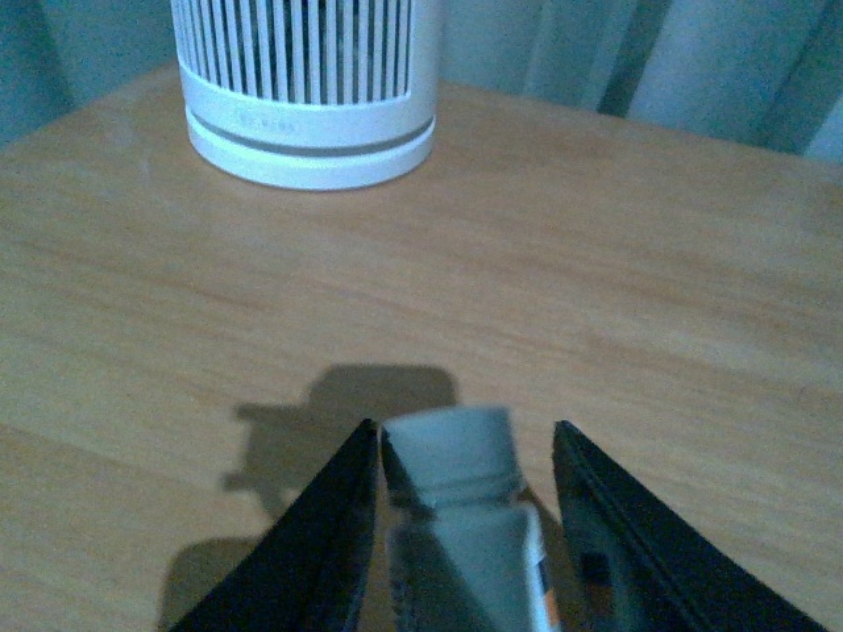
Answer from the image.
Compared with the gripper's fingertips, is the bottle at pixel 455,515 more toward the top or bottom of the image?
bottom

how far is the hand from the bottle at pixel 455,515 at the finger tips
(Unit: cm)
1.8 cm

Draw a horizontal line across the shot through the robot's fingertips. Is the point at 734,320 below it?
no

